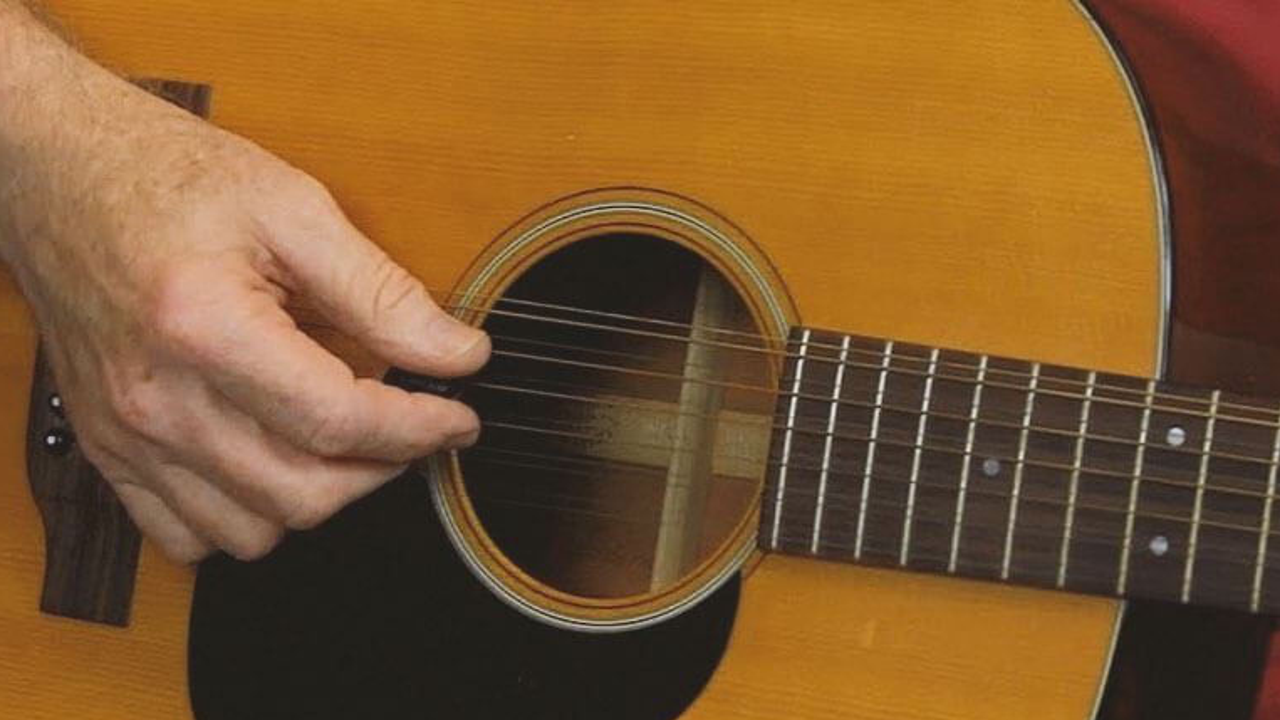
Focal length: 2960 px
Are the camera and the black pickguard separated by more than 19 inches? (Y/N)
Y
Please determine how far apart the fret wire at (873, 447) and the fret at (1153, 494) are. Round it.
3 inches
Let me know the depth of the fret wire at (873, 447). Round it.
30 inches
